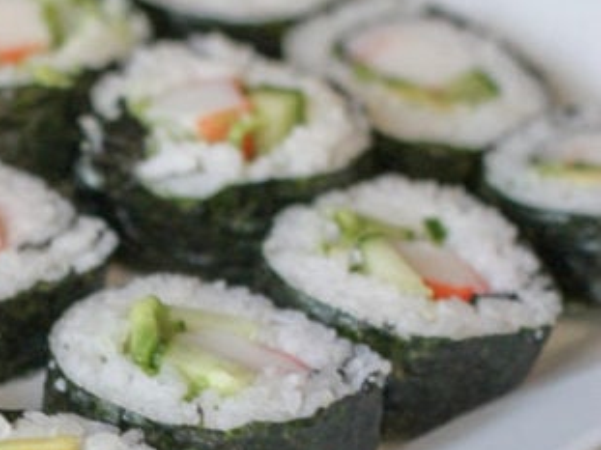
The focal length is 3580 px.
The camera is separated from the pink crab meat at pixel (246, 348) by 482mm.
